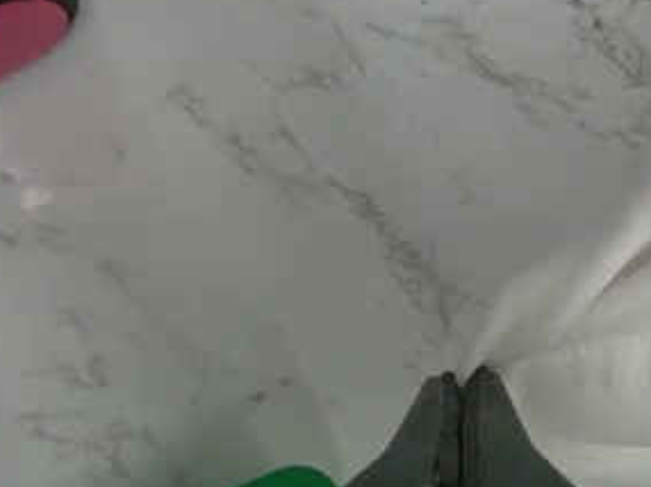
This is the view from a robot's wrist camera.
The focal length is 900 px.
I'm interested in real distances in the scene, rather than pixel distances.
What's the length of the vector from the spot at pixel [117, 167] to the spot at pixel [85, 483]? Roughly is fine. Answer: Measured in 3D, the distance from the spot at pixel [117, 167] to the spot at pixel [85, 483] is 141mm.
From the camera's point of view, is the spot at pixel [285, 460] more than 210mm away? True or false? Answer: true
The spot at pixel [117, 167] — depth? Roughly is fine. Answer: Along the camera's viewing axis, the spot at pixel [117, 167] is 426mm out.
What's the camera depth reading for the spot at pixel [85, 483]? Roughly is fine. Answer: Measured from the camera, the spot at pixel [85, 483] is 399mm away.
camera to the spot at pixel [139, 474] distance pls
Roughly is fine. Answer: The spot at pixel [139, 474] sits 400mm from the camera.
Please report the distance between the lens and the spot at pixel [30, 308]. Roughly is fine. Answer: The spot at pixel [30, 308] has a depth from the camera of 413mm.
